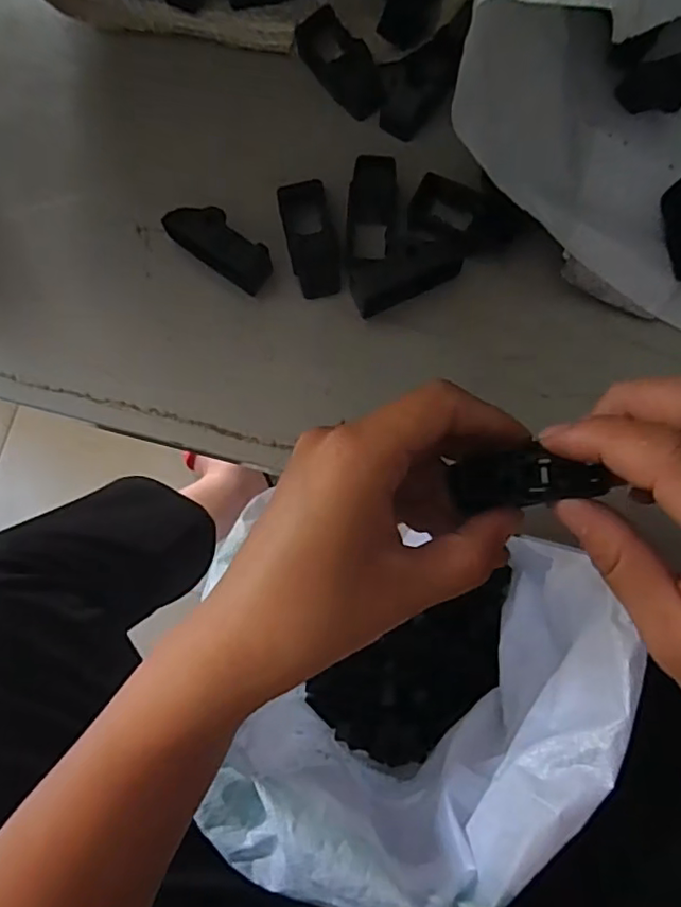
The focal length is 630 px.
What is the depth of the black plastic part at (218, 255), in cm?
28.4
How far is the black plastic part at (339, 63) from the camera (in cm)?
30.3
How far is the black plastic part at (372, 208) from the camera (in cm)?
28.8
